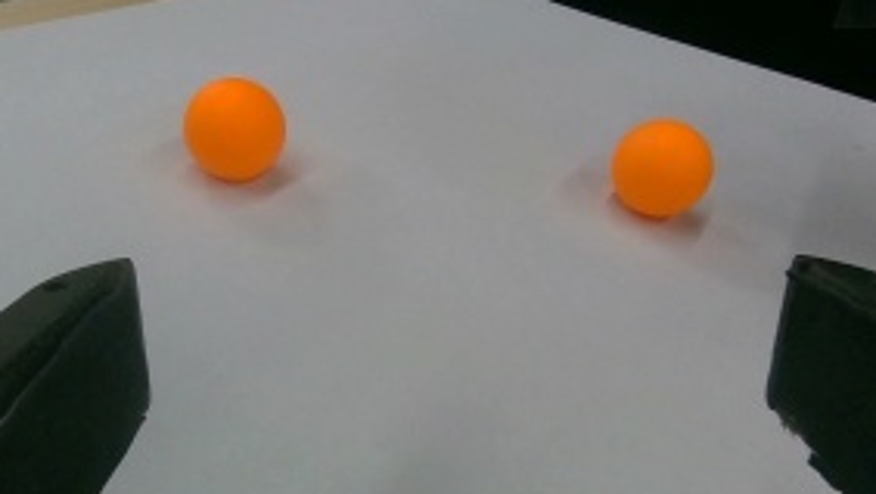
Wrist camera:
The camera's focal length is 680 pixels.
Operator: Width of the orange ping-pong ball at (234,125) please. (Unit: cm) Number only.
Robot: 3.8
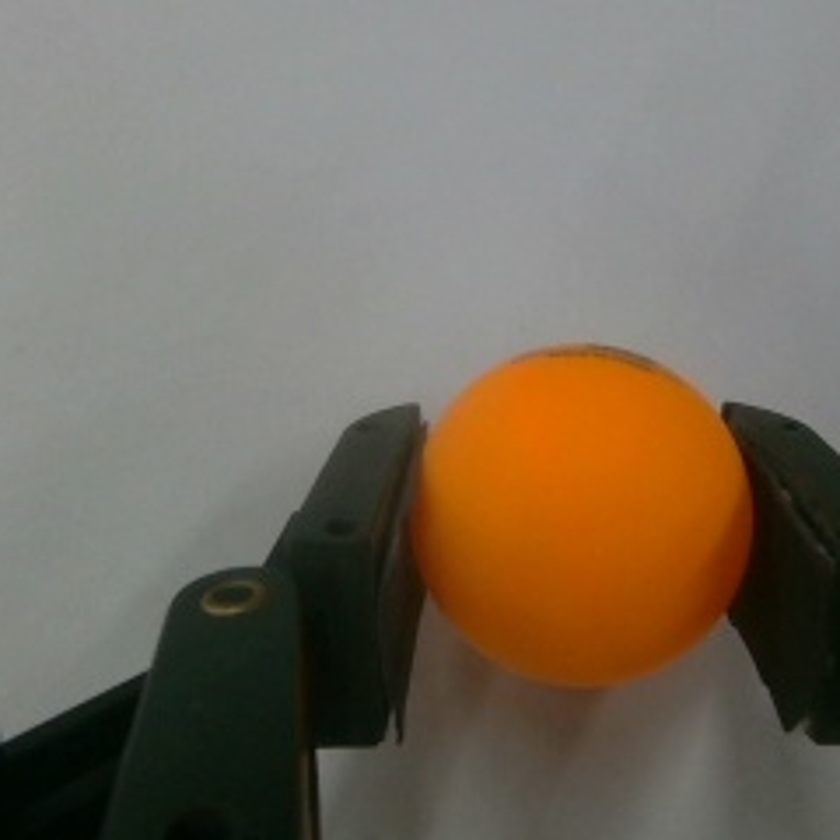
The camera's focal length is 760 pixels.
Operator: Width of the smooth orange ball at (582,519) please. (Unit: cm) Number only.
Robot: 3.4
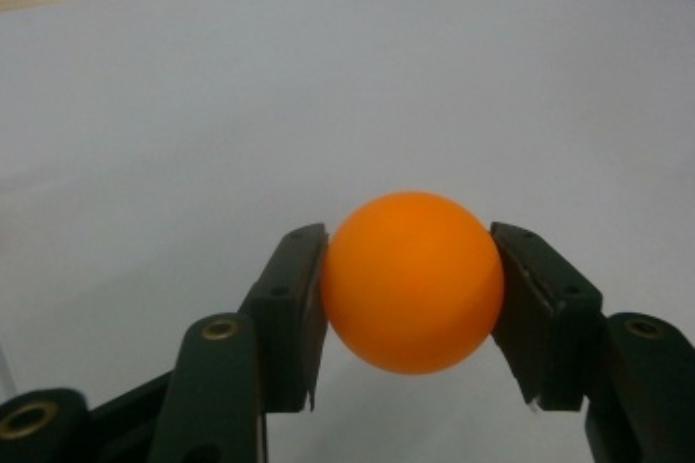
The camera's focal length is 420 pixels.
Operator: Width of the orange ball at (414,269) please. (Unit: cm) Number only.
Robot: 3.5
